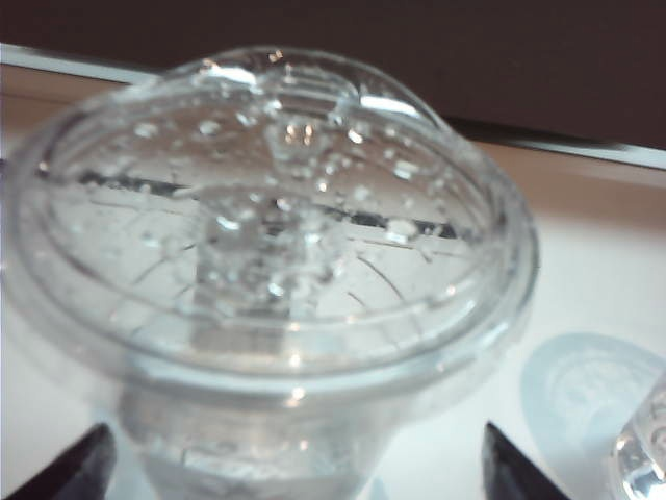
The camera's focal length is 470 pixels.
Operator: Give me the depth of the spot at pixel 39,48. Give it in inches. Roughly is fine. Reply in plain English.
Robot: The spot at pixel 39,48 sits 14 in from the camera.
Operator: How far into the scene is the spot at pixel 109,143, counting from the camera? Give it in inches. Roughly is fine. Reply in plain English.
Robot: Looking through the camera, the spot at pixel 109,143 is about 12 in away.
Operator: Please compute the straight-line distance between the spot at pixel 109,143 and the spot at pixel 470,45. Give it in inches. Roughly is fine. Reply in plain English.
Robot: The spot at pixel 109,143 and the spot at pixel 470,45 sit about 10 in from each other.
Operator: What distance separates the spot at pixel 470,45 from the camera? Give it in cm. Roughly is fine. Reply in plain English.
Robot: From where the picture was taken, the spot at pixel 470,45 is about 35 cm away.
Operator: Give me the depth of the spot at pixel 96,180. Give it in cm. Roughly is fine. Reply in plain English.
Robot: The camera is separated from the spot at pixel 96,180 by 29 cm.
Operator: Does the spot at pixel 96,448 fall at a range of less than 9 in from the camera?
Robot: Yes.
